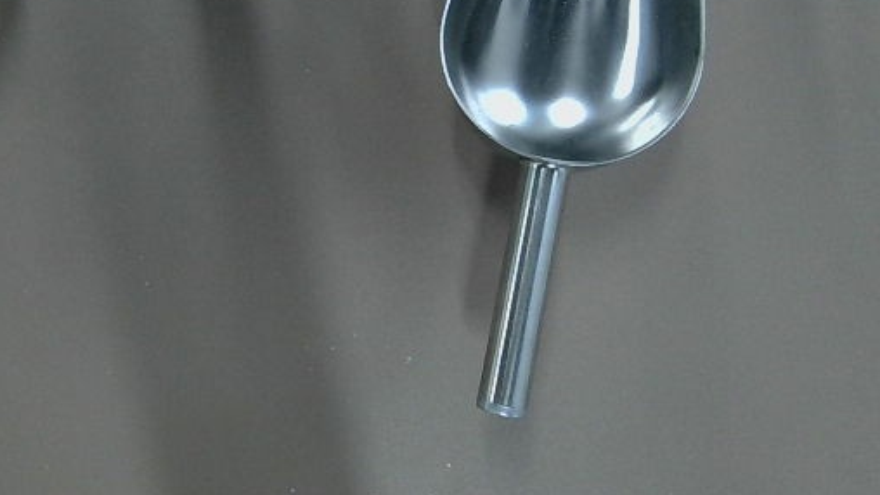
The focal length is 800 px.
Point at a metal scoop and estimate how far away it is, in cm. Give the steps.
Pixel: (574, 11)
Opposite edges: (470, 119), (678, 119)
Size in the image = 678 − 470 = 208 px
Real size ≈ 7.5 cm
Distance = focal length × real size / size in the image = 800 × 7.5 / 208 = 28.8 cm
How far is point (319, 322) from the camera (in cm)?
35.0
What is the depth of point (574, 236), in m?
0.34
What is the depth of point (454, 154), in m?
0.34
